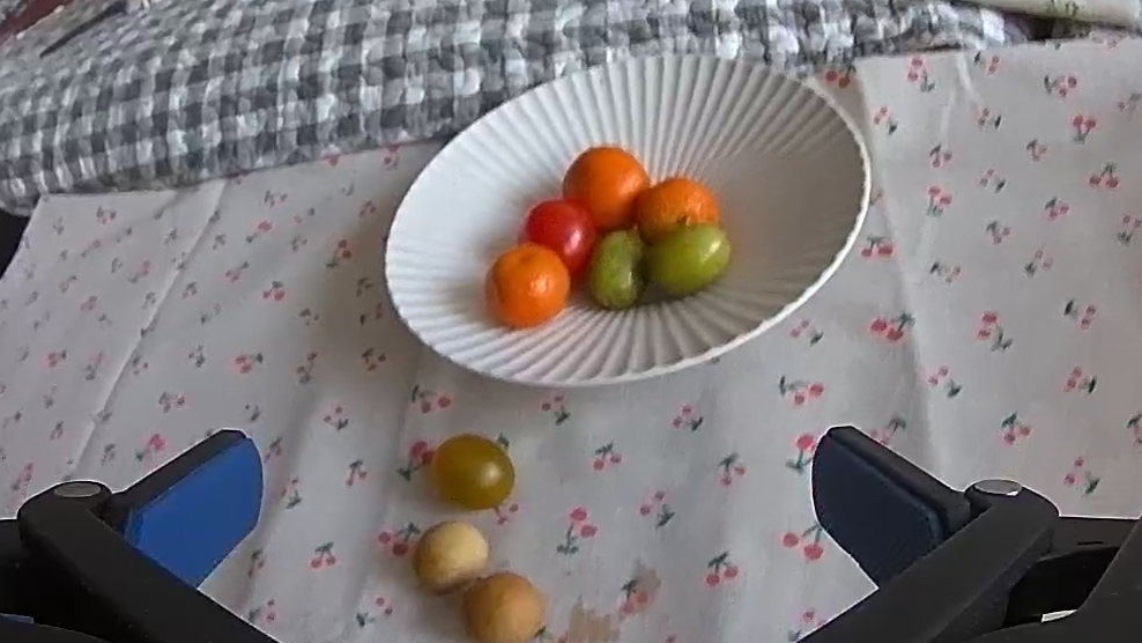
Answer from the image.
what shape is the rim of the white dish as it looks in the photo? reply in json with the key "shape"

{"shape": "oval"}

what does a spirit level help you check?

it helps you check whether a surface is perfectly horizontal or vertical.

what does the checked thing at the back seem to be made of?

it seems to be made of quilted fabric.

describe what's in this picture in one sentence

a gripper with two jaws reaches over a cherry-print cloth where a white ribbed dish holds small orange, red and green fruits, with three more small round things lying in front of it and a checked quilted cloth behind.

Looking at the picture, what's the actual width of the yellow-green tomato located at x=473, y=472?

0.031 m.

